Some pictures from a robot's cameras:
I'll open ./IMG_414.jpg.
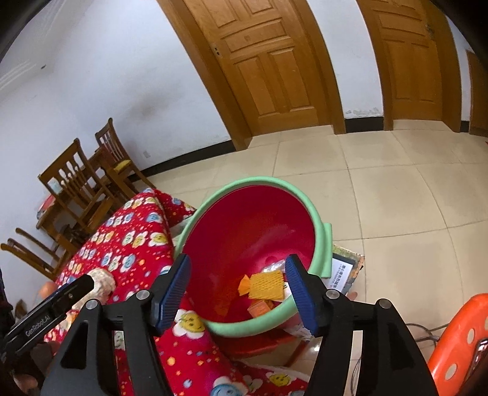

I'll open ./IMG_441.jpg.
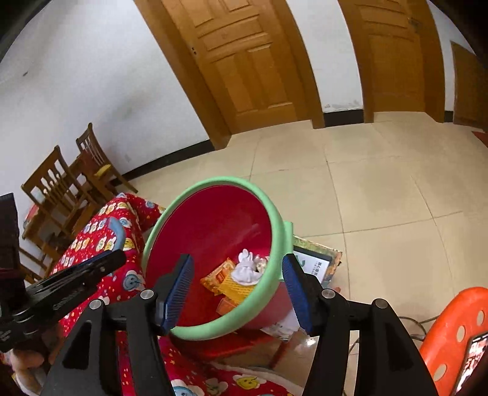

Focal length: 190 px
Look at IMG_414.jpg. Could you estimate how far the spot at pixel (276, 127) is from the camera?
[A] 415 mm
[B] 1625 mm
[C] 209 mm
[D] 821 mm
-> B
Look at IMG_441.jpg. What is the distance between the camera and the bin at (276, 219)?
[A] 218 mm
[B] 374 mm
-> A
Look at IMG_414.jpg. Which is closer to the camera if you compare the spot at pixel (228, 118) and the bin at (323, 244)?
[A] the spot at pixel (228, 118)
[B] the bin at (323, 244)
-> B
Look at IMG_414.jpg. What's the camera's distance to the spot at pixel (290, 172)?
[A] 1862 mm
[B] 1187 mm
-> B
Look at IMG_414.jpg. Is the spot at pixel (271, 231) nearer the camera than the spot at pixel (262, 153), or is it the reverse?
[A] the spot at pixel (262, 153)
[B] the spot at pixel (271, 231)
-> B
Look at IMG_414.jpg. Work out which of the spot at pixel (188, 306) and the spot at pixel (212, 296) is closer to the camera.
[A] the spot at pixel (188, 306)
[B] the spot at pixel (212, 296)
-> A
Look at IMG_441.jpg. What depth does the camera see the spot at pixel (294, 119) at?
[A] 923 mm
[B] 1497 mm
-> B
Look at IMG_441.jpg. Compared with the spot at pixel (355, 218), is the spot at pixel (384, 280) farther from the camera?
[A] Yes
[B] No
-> B
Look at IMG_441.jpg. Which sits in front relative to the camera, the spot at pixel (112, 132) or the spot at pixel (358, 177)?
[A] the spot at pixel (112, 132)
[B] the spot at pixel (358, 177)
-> B
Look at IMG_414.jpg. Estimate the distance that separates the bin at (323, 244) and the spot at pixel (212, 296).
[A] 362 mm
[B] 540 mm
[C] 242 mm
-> C
